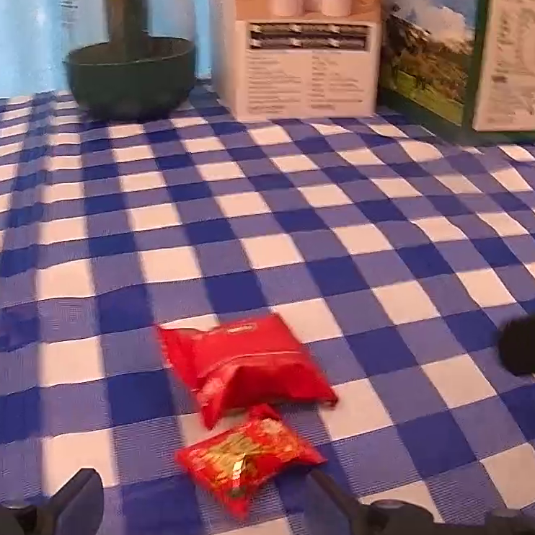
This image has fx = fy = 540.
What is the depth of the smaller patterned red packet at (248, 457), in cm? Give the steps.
Physical size ≈ 3.9 cm
Edge pixels: (205, 488), (291, 428)
Size in pixels = √((291 - 205)² + (488 - 428)²) = 105 px
Distance from the camera = focal length × physical size / size in pixels = 540 × 3.9 / 105 = 20.1 cm
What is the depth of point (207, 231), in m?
0.310
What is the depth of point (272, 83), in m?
0.428
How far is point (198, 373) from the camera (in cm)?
20.2
